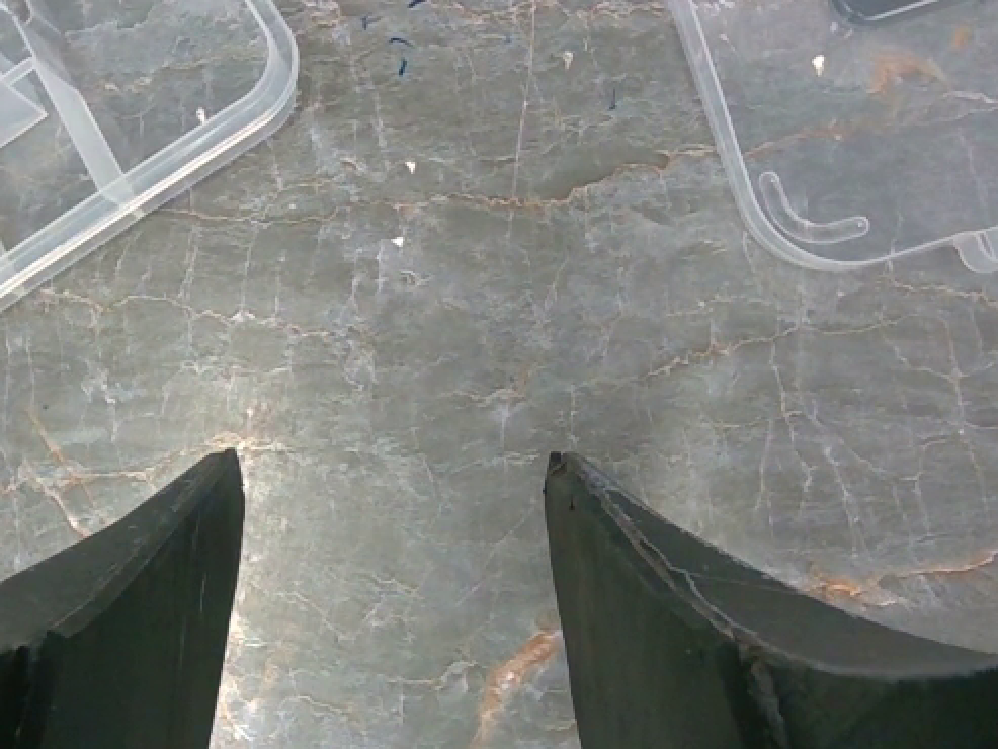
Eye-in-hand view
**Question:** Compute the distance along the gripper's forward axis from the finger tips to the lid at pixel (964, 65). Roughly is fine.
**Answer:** 14 cm

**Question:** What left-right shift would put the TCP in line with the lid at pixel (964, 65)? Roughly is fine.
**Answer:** 16 cm right

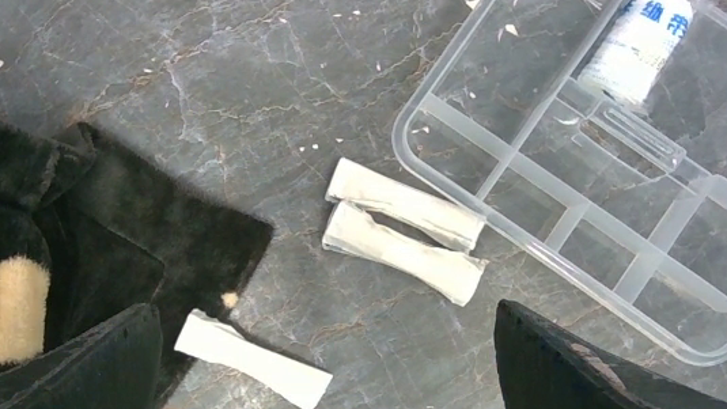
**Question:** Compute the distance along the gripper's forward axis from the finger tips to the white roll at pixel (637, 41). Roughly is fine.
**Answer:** 18 cm

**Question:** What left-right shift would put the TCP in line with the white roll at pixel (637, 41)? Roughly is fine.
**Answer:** 15 cm right

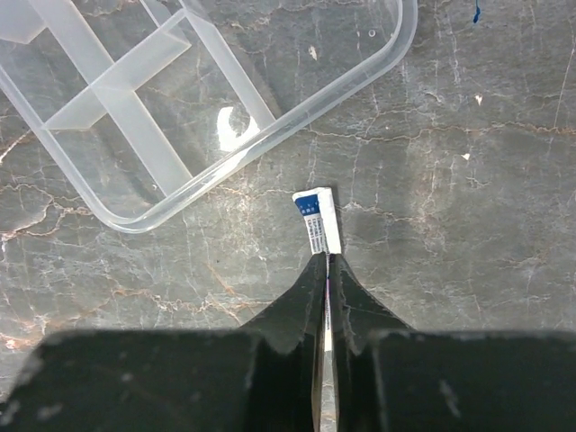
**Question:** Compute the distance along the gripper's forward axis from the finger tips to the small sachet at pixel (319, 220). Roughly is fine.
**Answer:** 3 cm

